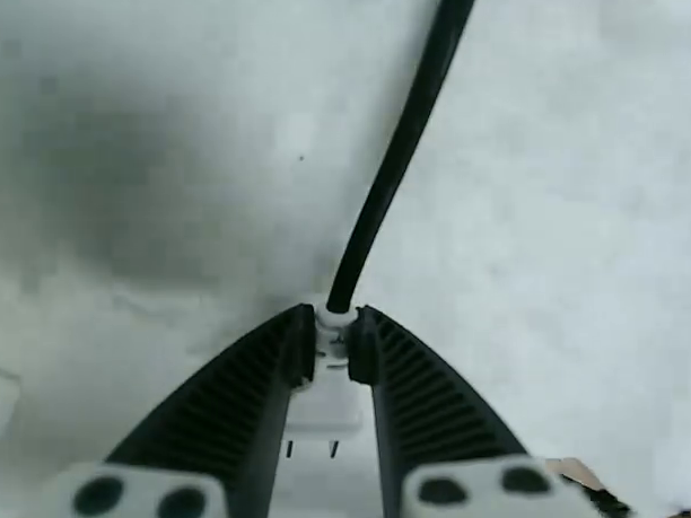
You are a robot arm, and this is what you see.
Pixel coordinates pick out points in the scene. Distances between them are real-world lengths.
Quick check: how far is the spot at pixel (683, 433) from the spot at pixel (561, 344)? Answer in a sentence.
I get 9 cm.
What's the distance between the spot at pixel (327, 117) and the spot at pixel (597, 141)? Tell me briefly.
~6 cm
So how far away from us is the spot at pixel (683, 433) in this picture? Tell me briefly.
Close to 20 cm.
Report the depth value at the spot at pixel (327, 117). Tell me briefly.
About 10 cm from the camera.
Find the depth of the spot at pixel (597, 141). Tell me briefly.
Around 11 cm.
